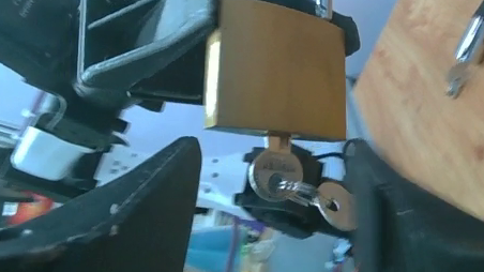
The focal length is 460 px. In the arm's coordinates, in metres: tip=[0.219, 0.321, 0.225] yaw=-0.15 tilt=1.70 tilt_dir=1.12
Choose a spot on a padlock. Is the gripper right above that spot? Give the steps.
Padlock: at (273, 90)
Going straight down, the gripper lands at: (271, 148)
Offset right in the image ~ 0.012 m
Offset up in the image ~ 0.014 m
Image right, in the arm's axes = (cos(yaw), sin(yaw)) = (cos(-0.15), sin(-0.15)) = (0.989, -0.149)
Image up, in the arm's axes = (-sin(yaw), cos(yaw)) = (0.149, 0.989)
Move = offset right * image right + offset up * image up = 0.012 * (0.989, -0.149) + 0.014 * (0.149, 0.989) = (0.014, 0.012) m
Target = tip + move = (0.219, 0.321) + (0.014, 0.012) = (0.233, 0.333) m
Distance to move = sqrt(0.014**2 + 0.012**2) = 0.018 m
Lined up (within 0.02 m)? 0.018 < 0.02, so yes
